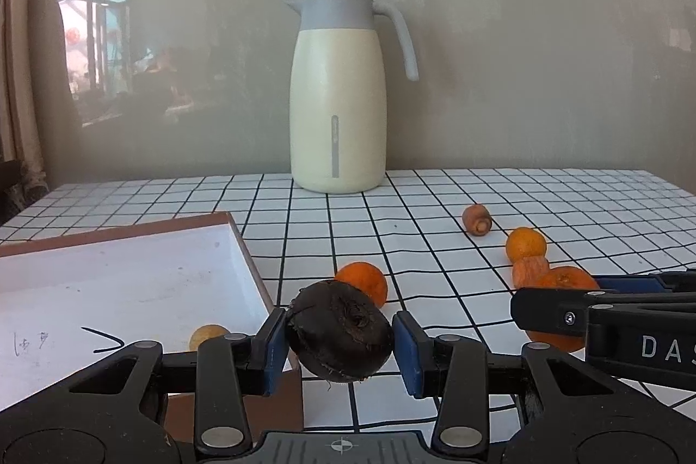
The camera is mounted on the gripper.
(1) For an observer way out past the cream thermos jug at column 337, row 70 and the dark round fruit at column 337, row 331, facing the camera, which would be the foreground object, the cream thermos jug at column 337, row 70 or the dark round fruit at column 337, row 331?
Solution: the cream thermos jug
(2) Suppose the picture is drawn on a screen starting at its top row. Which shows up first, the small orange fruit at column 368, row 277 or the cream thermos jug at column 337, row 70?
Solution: the cream thermos jug
